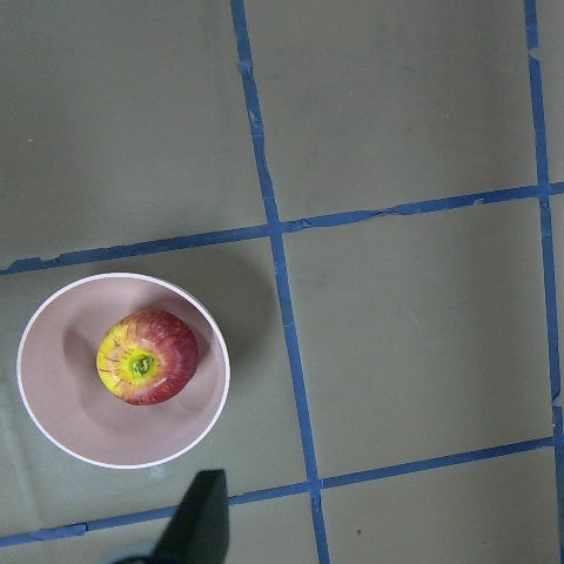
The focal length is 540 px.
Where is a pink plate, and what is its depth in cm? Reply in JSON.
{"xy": [105, 431], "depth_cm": 43.0}
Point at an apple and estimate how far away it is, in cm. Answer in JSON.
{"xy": [147, 357], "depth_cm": 40.3}
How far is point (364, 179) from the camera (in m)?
0.454
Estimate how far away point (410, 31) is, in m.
0.437
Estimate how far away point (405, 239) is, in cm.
46.7
